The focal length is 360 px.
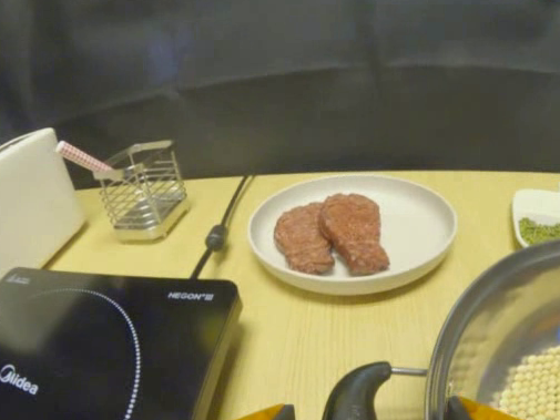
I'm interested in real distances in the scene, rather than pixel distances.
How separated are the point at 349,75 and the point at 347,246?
32.5 centimetres

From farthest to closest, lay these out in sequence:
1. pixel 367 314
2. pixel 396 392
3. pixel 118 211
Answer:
pixel 118 211 > pixel 367 314 > pixel 396 392

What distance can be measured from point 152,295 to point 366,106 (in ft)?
1.414

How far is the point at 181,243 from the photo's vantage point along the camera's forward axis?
42.3 cm

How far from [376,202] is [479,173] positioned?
19.8 centimetres

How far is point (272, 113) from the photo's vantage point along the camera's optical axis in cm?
54.8

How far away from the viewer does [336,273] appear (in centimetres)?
31.8

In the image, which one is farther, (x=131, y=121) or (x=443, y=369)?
(x=131, y=121)

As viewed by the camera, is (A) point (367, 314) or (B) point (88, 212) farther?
(B) point (88, 212)

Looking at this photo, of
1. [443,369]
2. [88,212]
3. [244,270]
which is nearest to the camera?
[443,369]

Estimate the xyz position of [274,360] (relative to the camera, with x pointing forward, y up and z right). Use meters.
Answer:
(0.241, -0.125, -0.009)

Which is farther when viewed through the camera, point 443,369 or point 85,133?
point 85,133

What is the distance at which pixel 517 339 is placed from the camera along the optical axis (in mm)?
174

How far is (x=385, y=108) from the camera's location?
1.670 ft

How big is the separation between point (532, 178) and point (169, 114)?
59.9cm

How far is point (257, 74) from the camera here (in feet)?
1.707

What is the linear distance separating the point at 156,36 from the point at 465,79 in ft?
1.642

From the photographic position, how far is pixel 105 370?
0.181 meters

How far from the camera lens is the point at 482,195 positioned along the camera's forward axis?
0.406 meters

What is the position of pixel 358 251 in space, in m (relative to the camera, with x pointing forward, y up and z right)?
(0.313, -0.042, 0.071)

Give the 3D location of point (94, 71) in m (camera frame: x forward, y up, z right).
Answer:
(0.541, 0.283, -0.357)

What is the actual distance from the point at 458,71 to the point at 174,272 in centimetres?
49.4

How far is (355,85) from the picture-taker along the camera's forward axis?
502 millimetres
